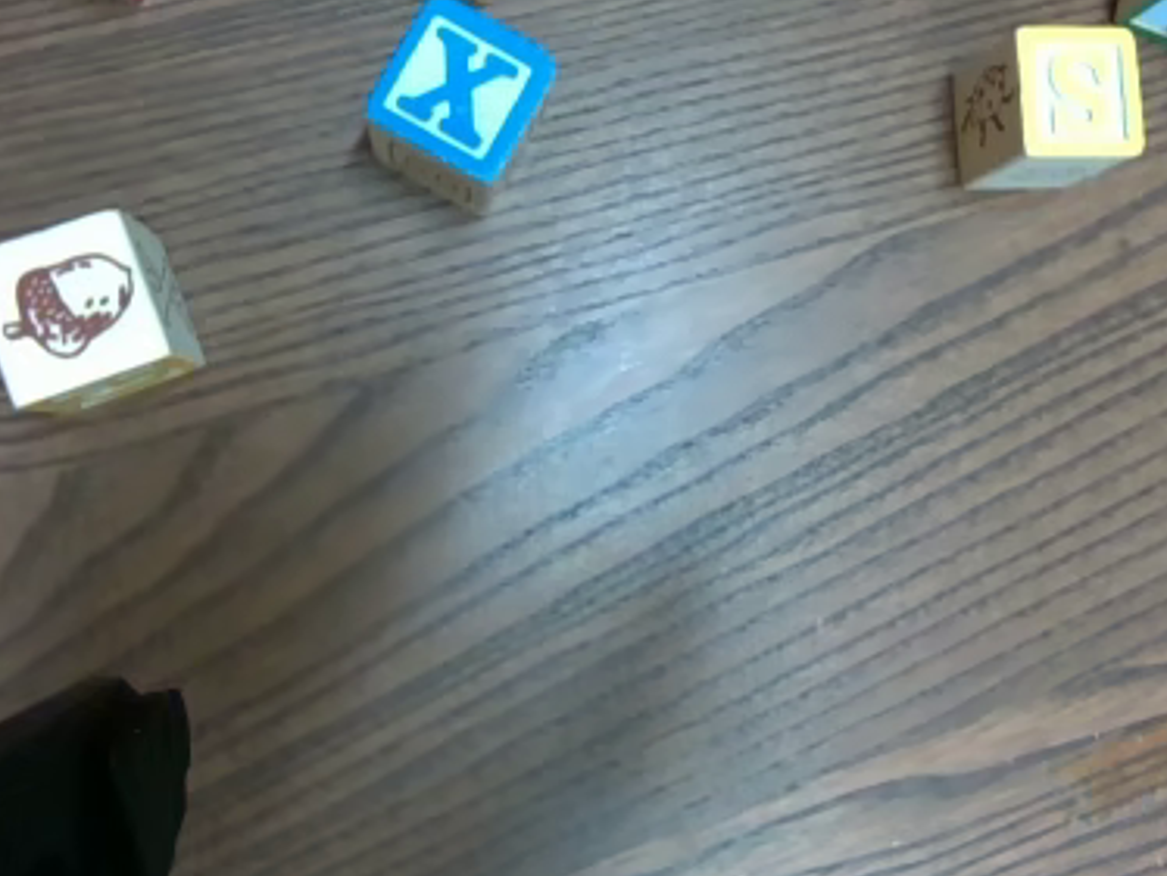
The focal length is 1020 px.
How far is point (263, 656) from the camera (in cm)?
21.9
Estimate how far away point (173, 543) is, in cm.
21.8
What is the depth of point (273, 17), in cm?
23.0
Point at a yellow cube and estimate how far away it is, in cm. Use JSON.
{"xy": [1049, 98], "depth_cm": 22.8}
